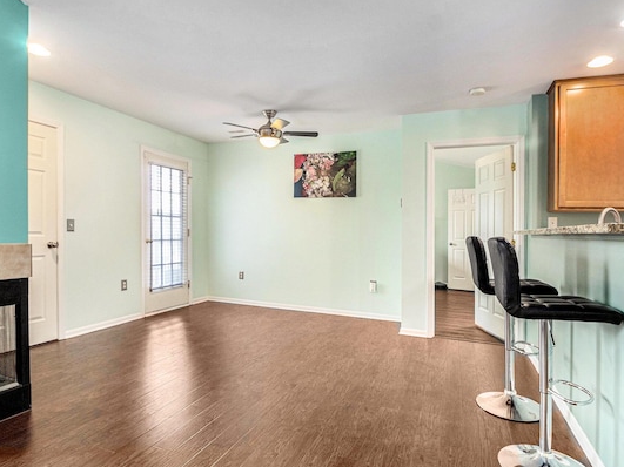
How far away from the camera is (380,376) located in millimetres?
2755

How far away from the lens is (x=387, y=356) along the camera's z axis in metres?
3.22

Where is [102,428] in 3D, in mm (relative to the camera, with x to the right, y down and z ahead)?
(-1153, 1080, 1992)

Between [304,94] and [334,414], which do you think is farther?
[304,94]

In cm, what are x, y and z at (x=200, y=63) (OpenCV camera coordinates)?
(-88, -134, 289)

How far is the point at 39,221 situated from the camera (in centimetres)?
346

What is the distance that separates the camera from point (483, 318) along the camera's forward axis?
13.5ft

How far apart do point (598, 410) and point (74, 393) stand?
301cm

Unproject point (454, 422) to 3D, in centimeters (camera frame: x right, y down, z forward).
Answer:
(82, 109, 207)

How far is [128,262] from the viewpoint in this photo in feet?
14.4

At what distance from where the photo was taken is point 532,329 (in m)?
3.43

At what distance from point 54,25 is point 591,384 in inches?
147

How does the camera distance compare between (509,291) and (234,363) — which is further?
(234,363)

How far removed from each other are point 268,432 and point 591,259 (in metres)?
1.91

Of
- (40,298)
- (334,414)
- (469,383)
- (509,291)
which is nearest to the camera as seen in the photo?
(509,291)

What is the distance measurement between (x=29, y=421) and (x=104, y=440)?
1.83ft

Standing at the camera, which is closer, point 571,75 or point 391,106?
point 571,75

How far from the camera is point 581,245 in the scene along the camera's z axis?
198 cm

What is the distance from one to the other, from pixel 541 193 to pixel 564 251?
1389 millimetres

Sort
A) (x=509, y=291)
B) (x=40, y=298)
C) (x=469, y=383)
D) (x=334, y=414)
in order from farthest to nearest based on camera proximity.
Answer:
1. (x=40, y=298)
2. (x=469, y=383)
3. (x=334, y=414)
4. (x=509, y=291)

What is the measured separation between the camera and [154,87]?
3415mm

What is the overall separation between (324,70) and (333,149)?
1.98m

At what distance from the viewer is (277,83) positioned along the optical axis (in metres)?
3.27
